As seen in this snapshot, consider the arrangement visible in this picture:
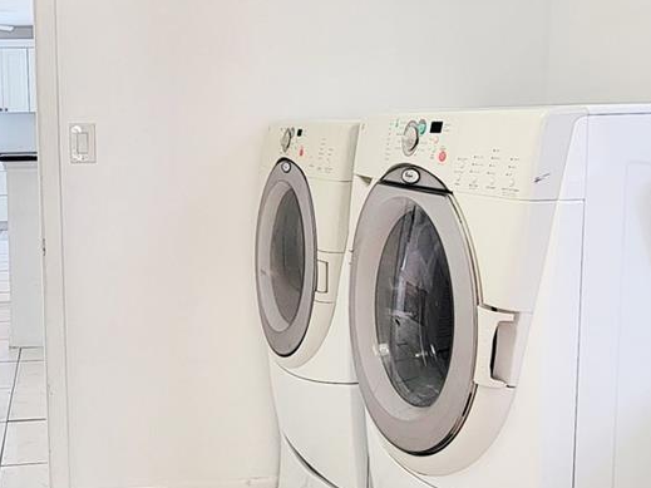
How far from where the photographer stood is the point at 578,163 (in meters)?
1.22

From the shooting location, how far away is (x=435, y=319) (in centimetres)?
148

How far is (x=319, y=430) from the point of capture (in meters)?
1.93

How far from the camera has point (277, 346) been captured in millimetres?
2104

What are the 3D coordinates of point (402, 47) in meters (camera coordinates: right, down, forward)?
(0.20, -0.62, 2.41)

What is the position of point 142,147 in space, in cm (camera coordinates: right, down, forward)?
(-58, -30, 217)

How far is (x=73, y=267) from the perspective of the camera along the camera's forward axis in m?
2.15

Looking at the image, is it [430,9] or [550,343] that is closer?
[550,343]

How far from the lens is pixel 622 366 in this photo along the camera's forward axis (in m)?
1.31

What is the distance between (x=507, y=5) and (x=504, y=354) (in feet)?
5.19

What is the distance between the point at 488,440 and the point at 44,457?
6.07ft

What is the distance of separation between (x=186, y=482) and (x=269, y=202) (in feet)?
3.14

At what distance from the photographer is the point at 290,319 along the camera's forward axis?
2.08m

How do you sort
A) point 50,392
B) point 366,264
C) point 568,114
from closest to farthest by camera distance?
point 568,114
point 366,264
point 50,392

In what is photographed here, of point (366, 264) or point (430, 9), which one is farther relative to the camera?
point (430, 9)

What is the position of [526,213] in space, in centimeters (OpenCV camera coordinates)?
(27, -5, 120)

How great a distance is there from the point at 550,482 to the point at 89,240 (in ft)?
4.67

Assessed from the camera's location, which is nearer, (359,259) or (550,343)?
(550,343)

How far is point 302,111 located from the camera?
232 cm

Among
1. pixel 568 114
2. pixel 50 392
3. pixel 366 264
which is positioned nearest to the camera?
pixel 568 114

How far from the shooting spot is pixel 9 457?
2.54 metres

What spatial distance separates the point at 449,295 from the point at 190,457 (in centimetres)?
129

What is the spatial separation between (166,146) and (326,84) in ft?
1.77
